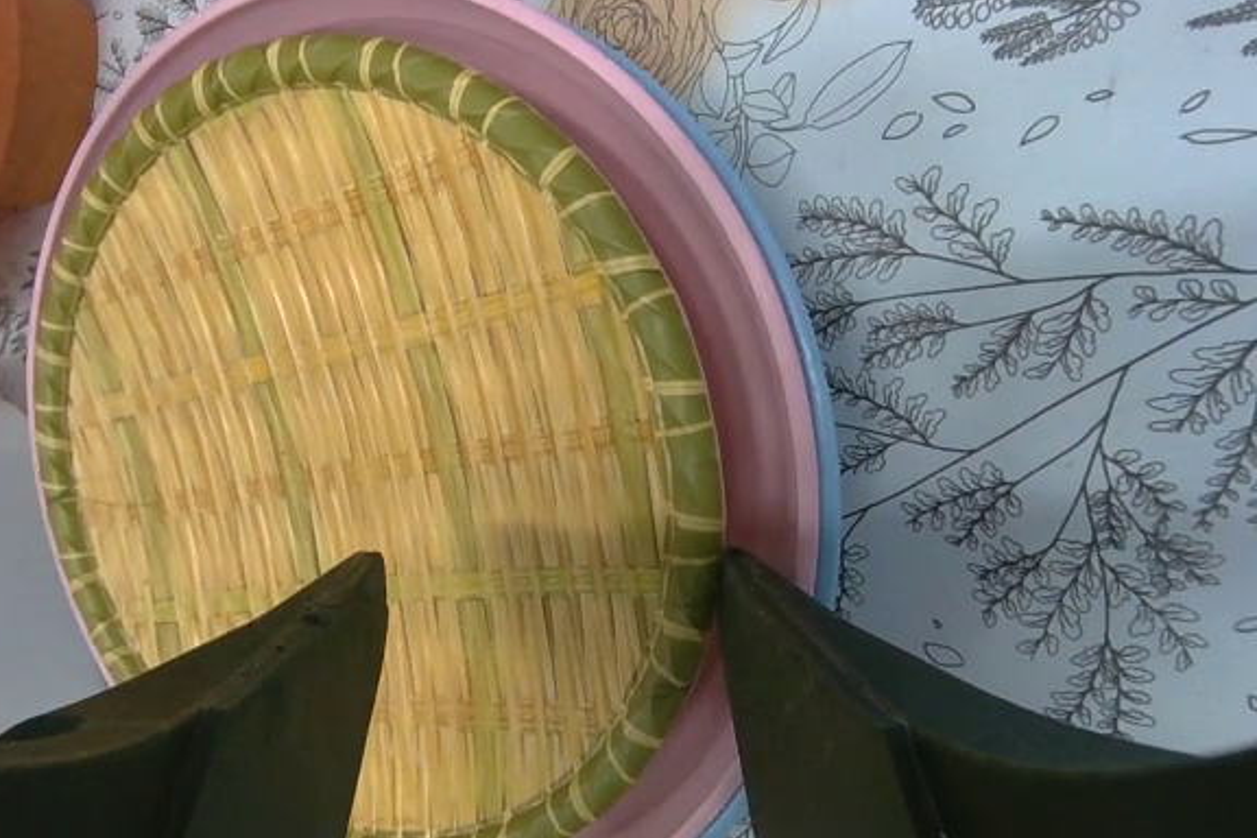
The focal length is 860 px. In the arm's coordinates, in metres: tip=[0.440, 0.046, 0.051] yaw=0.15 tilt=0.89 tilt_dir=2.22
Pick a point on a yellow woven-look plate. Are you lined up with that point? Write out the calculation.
Yellow woven-look plate: at (356, 313)
Going straight down, the gripper lands at: (582, 561)
Offset right in the picture ≈ -0.050 m
Offset up in the picture ≈ 0.046 m
Picture right, in the arm's axes = (cos(yaw), sin(yaw)) = (cos(0.15), sin(0.15)) = (0.989, 0.149)
Picture up, in the arm's axes = (-sin(yaw), cos(yaw)) = (-0.149, 0.989)
Move = offset right * picture right + offset up * picture up = -0.050 * (0.989, 0.149) + 0.046 * (-0.149, 0.989) = (-0.056, 0.038) m
Target = tip + move = (0.440, 0.046) + (-0.056, 0.038) = (0.384, 0.084) m
Distance to move = sqrt((-0.056)^2 + 0.038^2) = 0.068 m
Lined up (within 0.02 m)? 0.068 >= 0.02, so no
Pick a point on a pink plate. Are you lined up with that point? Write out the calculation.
Pink plate: at (468, 22)
Going straight down, the gripper lands at: (582, 561)
Offset right in the picture ≈ -0.021 m
Offset up in the picture ≈ 0.097 m
Picture right, in the arm's axes = (cos(yaw), sin(yaw)) = (cos(0.15), sin(0.15)) = (0.989, 0.149)
Picture up, in the arm's axes = (-sin(yaw), cos(yaw)) = (-0.149, 0.989)
Move = offset right * picture right + offset up * picture up = -0.021 * (0.989, 0.149) + 0.097 * (-0.149, 0.989) = (-0.035, 0.093) m
Target = tip + move = (0.440, 0.046) + (-0.035, 0.093) = (0.405, 0.139) m
Distance to move = sqrt((-0.035)^2 + 0.093^2) = 0.099 m
Lined up (within 0.02 m)? 0.099 >= 0.02, so no
